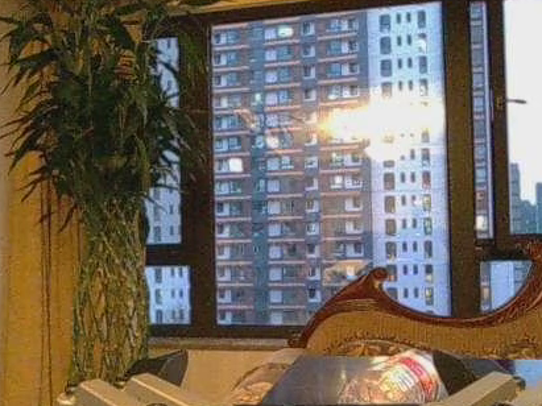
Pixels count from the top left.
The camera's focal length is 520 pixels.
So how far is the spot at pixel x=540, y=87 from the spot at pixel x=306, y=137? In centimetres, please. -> 101.3 centimetres
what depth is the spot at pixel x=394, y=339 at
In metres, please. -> 1.544 metres
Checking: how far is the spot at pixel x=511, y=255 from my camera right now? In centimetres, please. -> 214.7 centimetres
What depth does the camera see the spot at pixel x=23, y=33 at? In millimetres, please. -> 1900 millimetres
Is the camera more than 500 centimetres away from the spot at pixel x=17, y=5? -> no
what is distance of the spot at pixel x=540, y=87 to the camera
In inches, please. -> 86.1 inches
